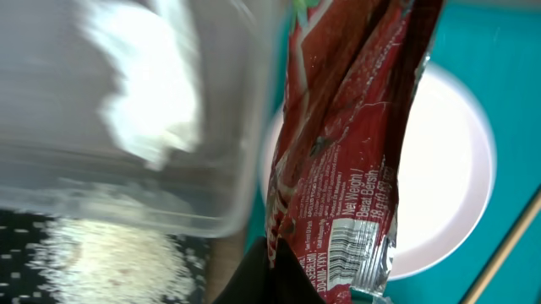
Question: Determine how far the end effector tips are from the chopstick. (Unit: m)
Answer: 0.269 m.

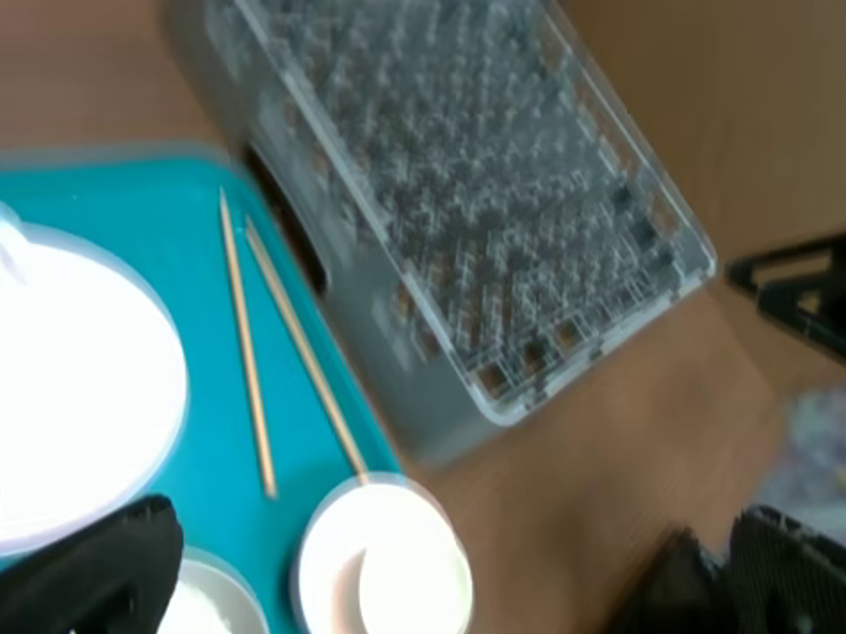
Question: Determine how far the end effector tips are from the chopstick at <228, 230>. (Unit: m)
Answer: 0.424 m.

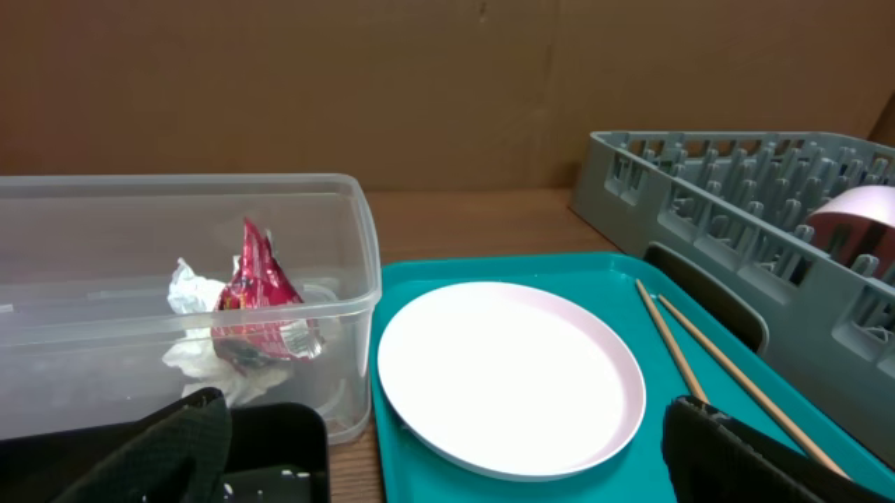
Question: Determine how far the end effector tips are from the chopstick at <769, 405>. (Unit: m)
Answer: 0.337 m.

